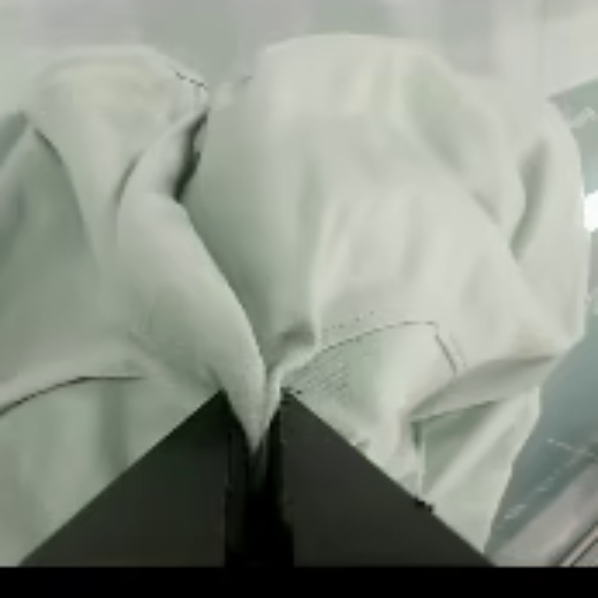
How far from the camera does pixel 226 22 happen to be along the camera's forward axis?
286 mm

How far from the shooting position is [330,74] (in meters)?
0.321

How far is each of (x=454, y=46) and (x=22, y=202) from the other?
0.723ft

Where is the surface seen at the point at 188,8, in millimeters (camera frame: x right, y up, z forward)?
(-37, 97, 273)

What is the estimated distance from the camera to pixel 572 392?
1.764 feet

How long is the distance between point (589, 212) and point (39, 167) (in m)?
0.362

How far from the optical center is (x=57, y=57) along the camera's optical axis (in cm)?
24.4

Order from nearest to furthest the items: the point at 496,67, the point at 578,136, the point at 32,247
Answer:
1. the point at 32,247
2. the point at 496,67
3. the point at 578,136

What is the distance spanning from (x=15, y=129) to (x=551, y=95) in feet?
1.006

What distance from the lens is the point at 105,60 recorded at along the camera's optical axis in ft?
0.839

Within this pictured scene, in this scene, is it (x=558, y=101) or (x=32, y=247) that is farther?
(x=558, y=101)

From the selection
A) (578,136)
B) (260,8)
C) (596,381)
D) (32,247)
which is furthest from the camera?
(596,381)

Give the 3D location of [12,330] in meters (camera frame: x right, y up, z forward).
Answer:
(-0.086, -0.009, 0.246)

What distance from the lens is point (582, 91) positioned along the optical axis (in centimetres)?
47.0

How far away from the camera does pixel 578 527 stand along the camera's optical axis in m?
0.590

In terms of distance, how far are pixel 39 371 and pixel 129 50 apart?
0.105 metres

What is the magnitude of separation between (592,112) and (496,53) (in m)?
0.110

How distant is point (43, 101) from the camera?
24.4cm

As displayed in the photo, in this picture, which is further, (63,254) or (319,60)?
(319,60)

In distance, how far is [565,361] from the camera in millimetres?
521

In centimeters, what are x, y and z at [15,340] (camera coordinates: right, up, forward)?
(-8.5, -1.2, 24.6)

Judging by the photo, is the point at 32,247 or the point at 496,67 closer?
the point at 32,247

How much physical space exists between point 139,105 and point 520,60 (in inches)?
9.04
